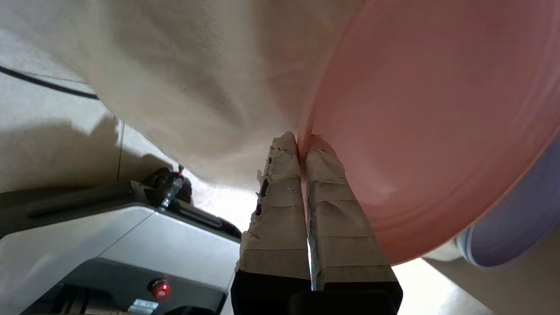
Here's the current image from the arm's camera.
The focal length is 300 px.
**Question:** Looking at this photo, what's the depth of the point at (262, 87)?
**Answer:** It's 6.3 in away.

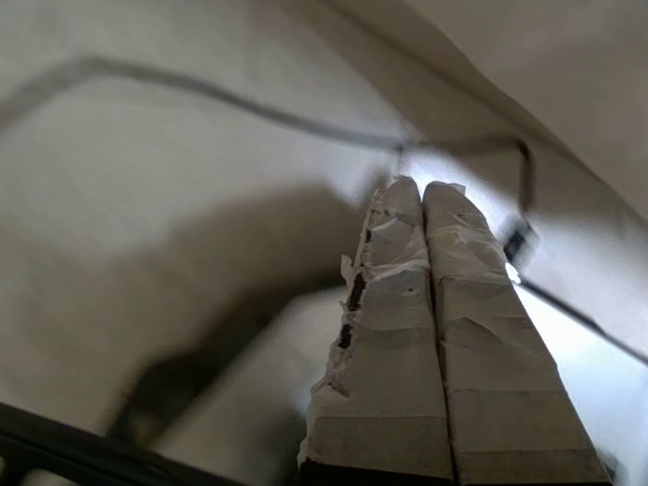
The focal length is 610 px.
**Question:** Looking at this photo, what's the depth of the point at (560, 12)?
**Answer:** It's 11.9 in away.

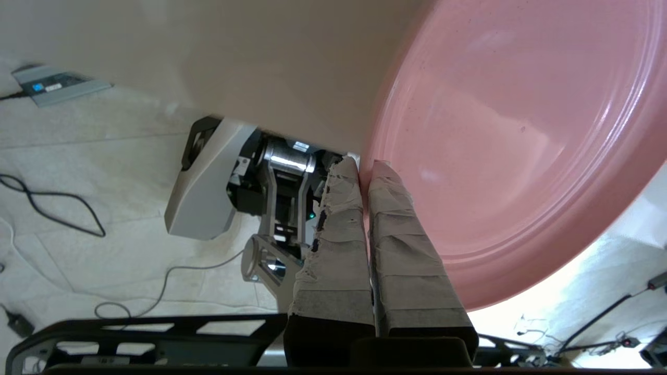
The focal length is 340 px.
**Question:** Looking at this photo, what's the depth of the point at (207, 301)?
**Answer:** It's 63.5 in away.

